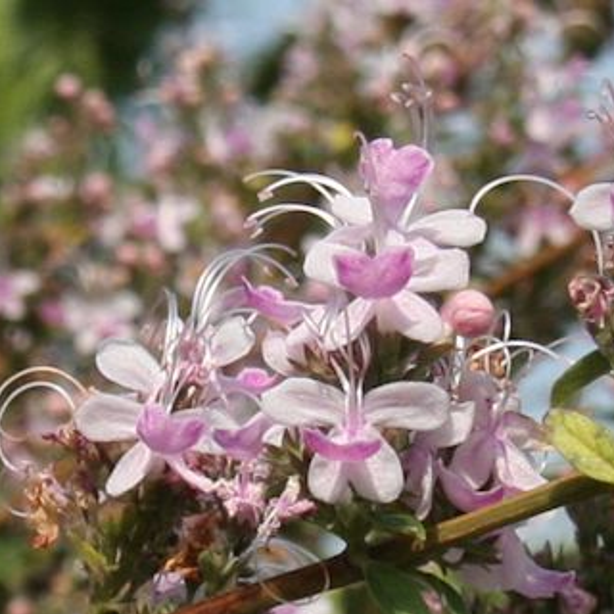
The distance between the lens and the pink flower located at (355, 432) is 25.4 cm.
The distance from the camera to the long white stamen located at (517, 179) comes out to 30.4 cm.
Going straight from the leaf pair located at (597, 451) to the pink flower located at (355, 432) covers 2.1 cm.
